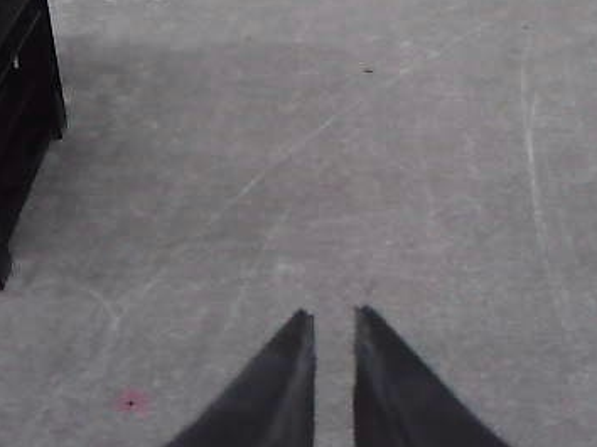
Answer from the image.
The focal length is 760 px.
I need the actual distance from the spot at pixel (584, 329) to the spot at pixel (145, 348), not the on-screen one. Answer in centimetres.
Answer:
I'd say 16.0 centimetres.
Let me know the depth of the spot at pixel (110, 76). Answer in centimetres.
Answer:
About 42.7 centimetres from the camera.
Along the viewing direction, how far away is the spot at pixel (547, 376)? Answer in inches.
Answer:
Estimated at 10.6 inches.
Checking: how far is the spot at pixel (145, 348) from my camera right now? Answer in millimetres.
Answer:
Roughly 275 millimetres from the viewpoint.
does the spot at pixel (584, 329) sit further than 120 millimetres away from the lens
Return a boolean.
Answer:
True
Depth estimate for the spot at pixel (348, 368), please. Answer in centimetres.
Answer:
26.8 centimetres.
